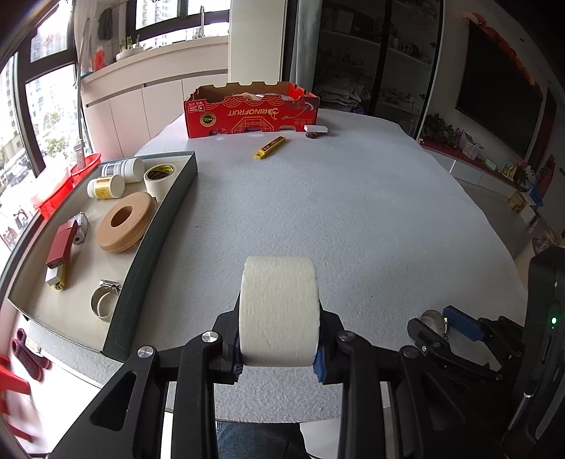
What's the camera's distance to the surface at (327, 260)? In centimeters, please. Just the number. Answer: 21.4
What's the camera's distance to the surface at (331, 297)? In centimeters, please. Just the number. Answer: 18.6
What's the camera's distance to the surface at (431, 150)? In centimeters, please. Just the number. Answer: 139.4
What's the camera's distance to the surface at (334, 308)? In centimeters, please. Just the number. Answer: 17.9
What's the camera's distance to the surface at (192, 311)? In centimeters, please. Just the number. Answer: 16.8
